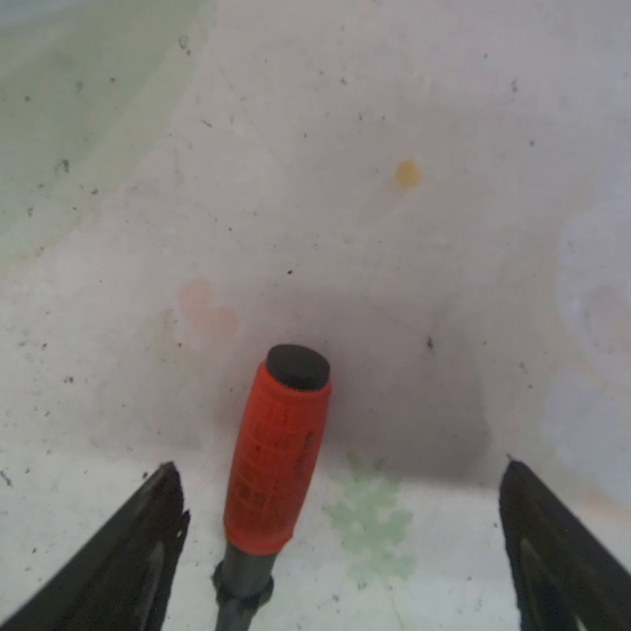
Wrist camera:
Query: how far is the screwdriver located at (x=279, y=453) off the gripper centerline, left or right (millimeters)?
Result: Left by 14 mm.
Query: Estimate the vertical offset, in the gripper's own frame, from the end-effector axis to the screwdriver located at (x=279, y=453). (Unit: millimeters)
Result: Up by 11 mm.
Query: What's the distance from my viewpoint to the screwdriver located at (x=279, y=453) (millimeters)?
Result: 91 mm.
